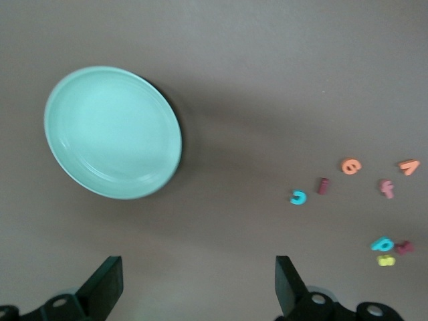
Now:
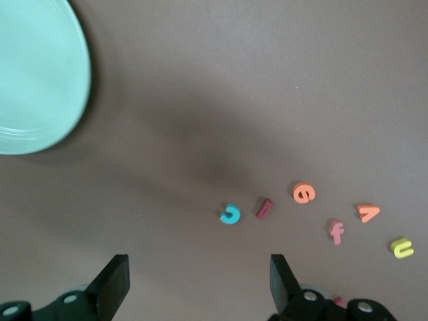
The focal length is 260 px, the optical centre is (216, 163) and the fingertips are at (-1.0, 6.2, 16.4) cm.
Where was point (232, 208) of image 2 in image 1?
[297, 192]
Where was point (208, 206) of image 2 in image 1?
[279, 195]
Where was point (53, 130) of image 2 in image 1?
[165, 171]
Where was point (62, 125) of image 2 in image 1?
[170, 166]
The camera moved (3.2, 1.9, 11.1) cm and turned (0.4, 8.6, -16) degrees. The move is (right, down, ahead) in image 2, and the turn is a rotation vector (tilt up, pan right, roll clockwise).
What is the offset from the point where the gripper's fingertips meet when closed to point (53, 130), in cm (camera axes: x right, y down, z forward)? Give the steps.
Match in image 1: (165, 171)
Lens distortion: small
Corrected for the turn = (165, 171) rotated by (-0.4, -8.6, 16) degrees = (123, 153)
Disparity in x = 123 − 53 = 70 px
Pixels from centre = 123 − 216 = -93 px
Depth = (focal length × move right − pixels from centre × move ahead) / disparity = (260 × 3.2 − (-93) × 11.1) / 70 = (832 − (-1032.3)) / 70 = 1864.3 / 70 = 26.6 cm
Right of the camera = (x − centre x) × depth / focal length = (53 − 216) × 26.6 / 260 = -16.7 cm
Down from the camera = (y − centre y) × depth / focal length = (130 − 163) × 26.6 / 260 = -3.4 cm
From the fingertips = (right, down, depth) − fingertips = (-16.7, -3.4, 26.6) − (-1.0, 6.2, 16.4) = (-15.7, -9.6, 10.2) cm
Would the fingertips close on that exact spot? no
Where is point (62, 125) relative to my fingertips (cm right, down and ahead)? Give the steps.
Match in image 1: (170, 166)
Lens distortion: small
Corrected for the turn = (170, 166) rotated by (-0.4, -8.6, 16) degrees = (130, 149)
Disparity in x = 130 − 62 = 68 px
Pixels from centre = 130 − 216 = -86 px
Depth = (focal length × move right − pixels from centre × move ahead) / disparity = (260 × 3.2 − (-86) × 11.1) / 68 = (832 − (-954.6)) / 68 = 1786.6 / 68 = 26.3 cm
Right of the camera = (x − centre x) × depth / focal length = (62 − 216) × 26.3 / 260 = -15.6 cm
Down from the camera = (y − centre y) × depth / focal length = (125 − 163) × 26.3 / 260 = -3.8 cm
From the fingertips = (right, down, depth) − fingertips = (-15.6, -3.8, 26.3) − (-1.0, 6.2, 16.4) = (-14.6, -10.0, 9.9) cm
Would the fingertips close on that exact spot? no
